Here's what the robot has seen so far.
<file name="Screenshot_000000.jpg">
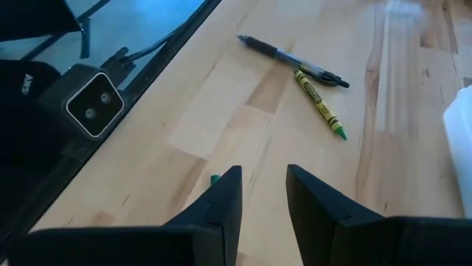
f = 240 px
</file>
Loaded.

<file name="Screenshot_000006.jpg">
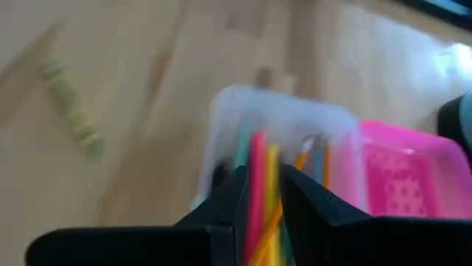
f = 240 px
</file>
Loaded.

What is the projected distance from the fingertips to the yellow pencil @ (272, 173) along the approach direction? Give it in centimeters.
8.3 cm

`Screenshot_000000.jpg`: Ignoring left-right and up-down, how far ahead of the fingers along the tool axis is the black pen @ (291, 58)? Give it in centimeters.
18.3 cm

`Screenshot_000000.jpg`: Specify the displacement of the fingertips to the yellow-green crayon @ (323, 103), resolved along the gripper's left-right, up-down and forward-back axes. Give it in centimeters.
Right 7.0 cm / up 0.2 cm / forward 13.2 cm

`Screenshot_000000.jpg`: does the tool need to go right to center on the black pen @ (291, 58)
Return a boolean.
True

